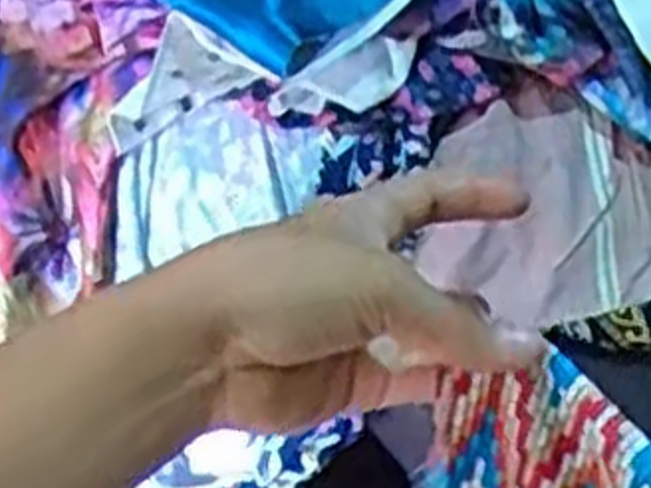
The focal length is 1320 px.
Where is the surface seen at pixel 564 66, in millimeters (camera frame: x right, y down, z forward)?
(129, -96, 709)

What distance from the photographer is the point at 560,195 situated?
0.70 meters

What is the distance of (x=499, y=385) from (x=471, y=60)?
0.34m

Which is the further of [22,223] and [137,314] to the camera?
[22,223]

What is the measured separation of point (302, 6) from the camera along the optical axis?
64.0 centimetres

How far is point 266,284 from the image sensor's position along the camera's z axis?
0.37 meters

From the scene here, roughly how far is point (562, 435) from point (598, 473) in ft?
0.05

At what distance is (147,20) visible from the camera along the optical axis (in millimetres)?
693

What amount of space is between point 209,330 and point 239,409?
0.102ft

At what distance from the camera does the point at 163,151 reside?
683 millimetres

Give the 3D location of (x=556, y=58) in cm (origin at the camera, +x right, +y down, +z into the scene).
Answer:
(12.5, -10.0, 70.9)

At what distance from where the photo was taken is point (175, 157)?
683 millimetres

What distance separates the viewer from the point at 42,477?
1.186ft

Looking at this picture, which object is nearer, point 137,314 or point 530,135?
point 137,314

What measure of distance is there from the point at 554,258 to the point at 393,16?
0.499ft

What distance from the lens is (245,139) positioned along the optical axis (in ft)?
2.23

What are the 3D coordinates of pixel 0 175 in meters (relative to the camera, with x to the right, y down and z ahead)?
(-0.170, -0.036, 0.693)

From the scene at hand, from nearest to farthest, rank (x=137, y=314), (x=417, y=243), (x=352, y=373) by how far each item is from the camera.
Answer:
(x=137, y=314)
(x=352, y=373)
(x=417, y=243)

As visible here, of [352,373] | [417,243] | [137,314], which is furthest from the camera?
[417,243]

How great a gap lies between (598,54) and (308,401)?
0.38 m

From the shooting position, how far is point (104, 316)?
0.36 metres

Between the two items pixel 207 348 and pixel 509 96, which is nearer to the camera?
pixel 207 348

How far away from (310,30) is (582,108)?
171 millimetres
